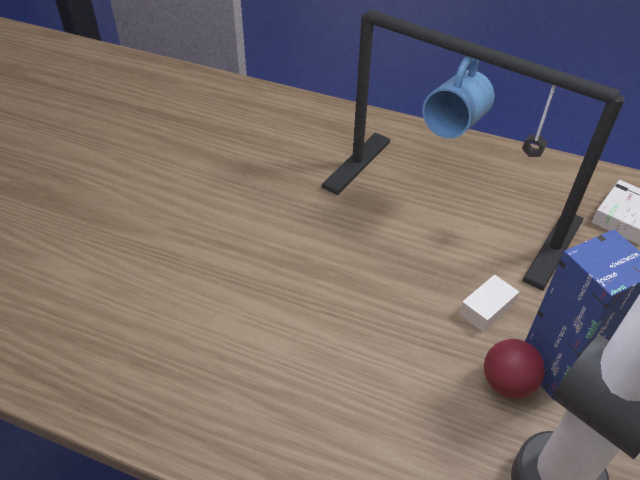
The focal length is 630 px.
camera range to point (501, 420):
716 mm.
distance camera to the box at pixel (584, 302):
630 mm.
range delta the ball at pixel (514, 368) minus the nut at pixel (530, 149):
-133 mm.
